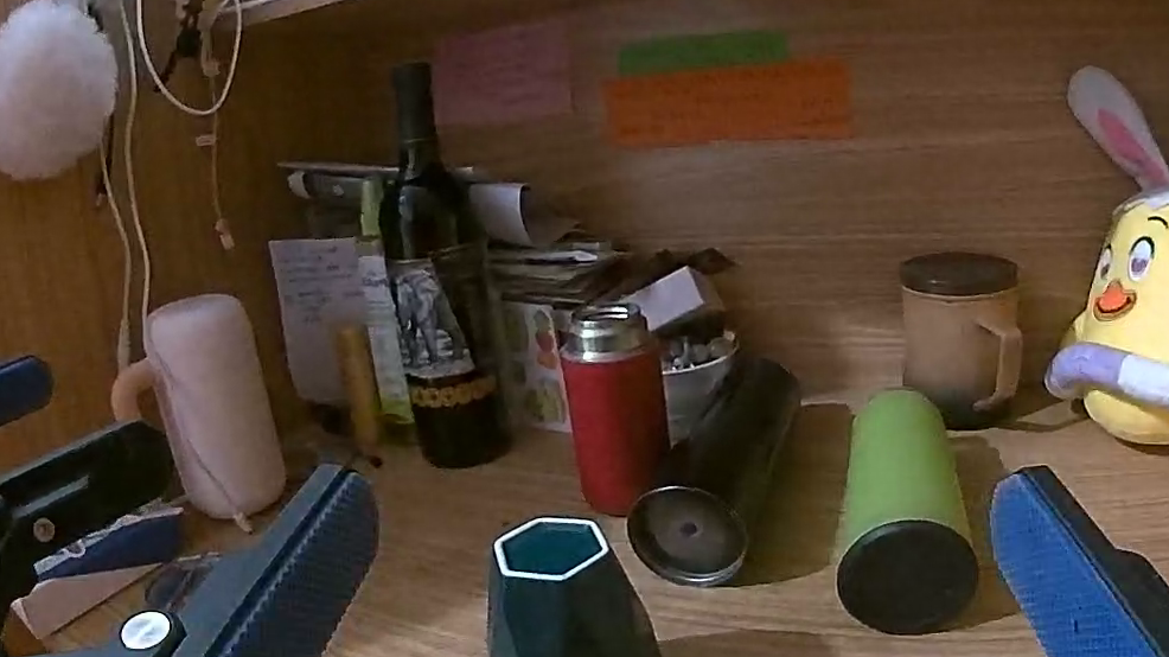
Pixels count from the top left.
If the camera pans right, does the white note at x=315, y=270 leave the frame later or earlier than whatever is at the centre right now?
earlier
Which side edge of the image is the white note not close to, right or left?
right
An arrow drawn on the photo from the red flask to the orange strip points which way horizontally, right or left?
right
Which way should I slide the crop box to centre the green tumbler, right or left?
right
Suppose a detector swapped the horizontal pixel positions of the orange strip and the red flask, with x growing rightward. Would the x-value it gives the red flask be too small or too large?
too large
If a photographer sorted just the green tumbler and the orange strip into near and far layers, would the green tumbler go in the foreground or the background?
the foreground
